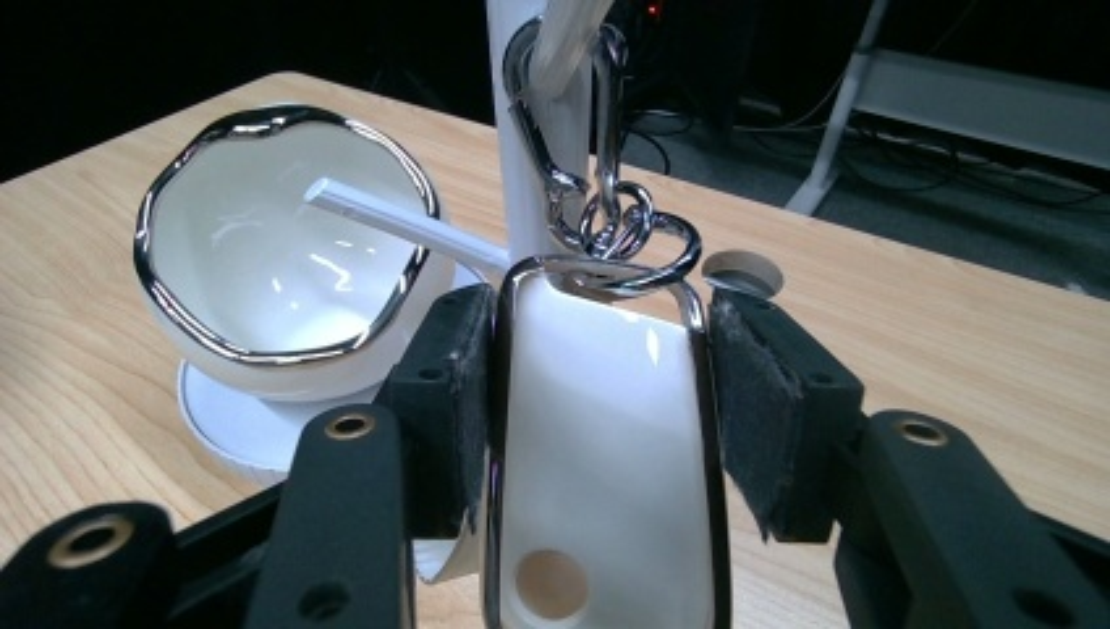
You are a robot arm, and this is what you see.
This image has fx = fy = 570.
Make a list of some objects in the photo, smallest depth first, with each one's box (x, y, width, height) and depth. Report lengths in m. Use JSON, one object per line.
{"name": "white bowl", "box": [134, 105, 319, 296], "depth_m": 0.285}
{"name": "white stand", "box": [785, 0, 325, 215], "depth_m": 1.205}

